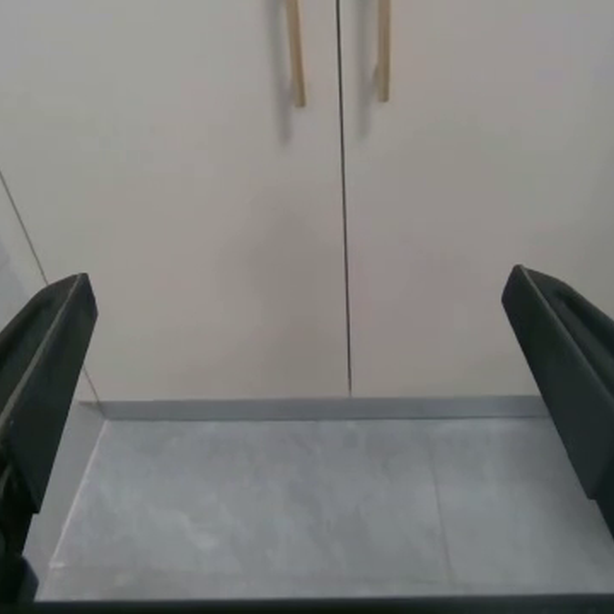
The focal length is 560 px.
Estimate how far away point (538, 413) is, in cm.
91.8
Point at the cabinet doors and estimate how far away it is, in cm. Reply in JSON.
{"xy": [229, 205], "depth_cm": 66.8}
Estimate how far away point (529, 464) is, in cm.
85.6
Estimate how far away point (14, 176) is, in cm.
65.4
